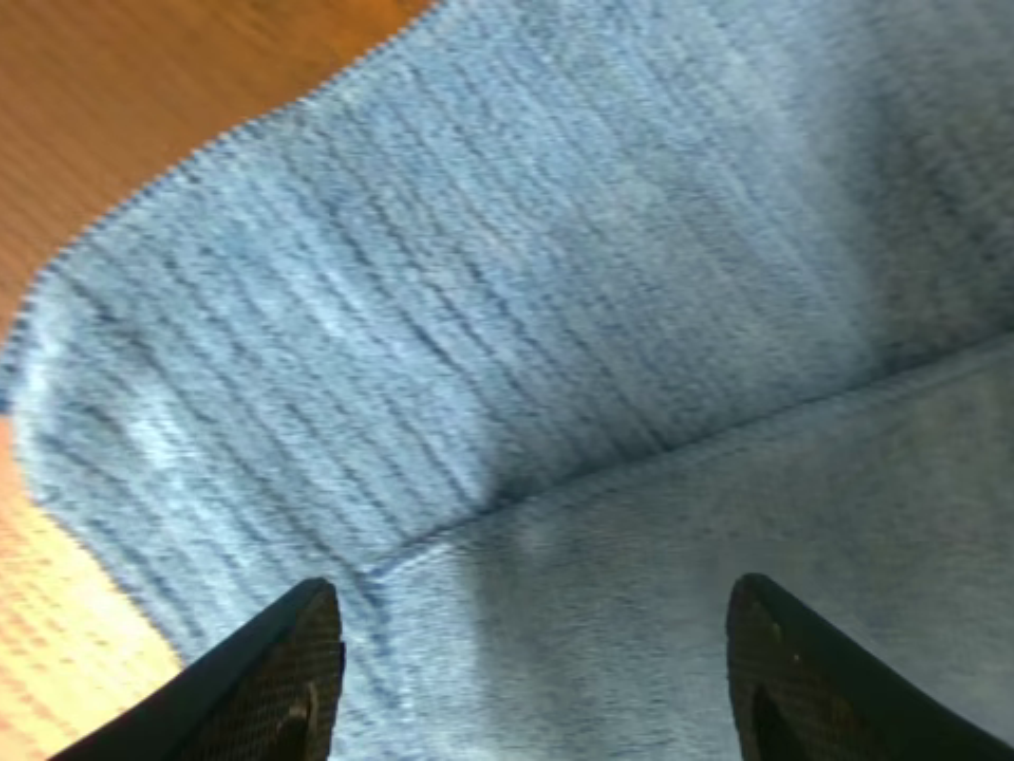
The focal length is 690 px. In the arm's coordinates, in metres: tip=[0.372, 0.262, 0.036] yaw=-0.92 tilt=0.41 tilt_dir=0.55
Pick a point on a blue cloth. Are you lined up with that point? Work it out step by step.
Blue cloth: at (632, 229)
Spot straight below the gripper: (517, 546)
Error right in the picture ≈ 0.022 m
Error up in the picture ≈ 0.064 m
Picture right, in the arm's axes = (cos(yaw), sin(yaw)) = (cos(-0.92), sin(-0.92)) = (0.606, -0.796)
Picture up, in the arm's axes = (-sin(yaw), cos(yaw)) = (0.796, 0.606)
Move = error right * picture right + error up * picture up = 0.022 * (0.606, -0.796) + 0.064 * (0.796, 0.606) = (0.064, 0.021) m
Goal = tip + move = (0.372, 0.262) + (0.064, 0.021) = (0.436, 0.283) m
Length of the move = sqrt(0.064^2 + 0.021^2) = 0.067 m
Lined up (within 0.02 m)? 0.067 >= 0.02, so no
